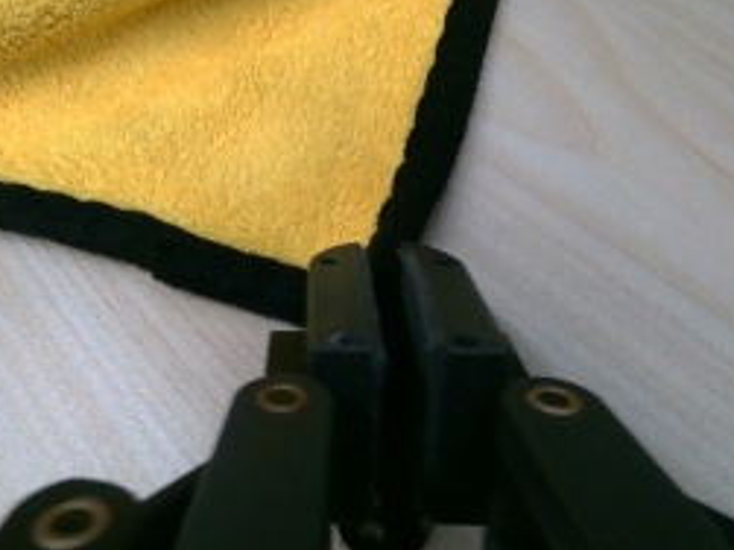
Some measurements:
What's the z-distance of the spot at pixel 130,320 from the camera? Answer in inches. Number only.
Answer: 4.7
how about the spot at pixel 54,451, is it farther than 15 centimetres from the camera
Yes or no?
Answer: no
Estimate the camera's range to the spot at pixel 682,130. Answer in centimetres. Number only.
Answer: 13.1
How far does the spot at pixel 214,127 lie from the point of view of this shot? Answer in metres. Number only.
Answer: 0.121
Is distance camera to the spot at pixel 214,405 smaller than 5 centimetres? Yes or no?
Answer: no
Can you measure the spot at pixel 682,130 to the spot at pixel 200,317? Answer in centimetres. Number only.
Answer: 10.2
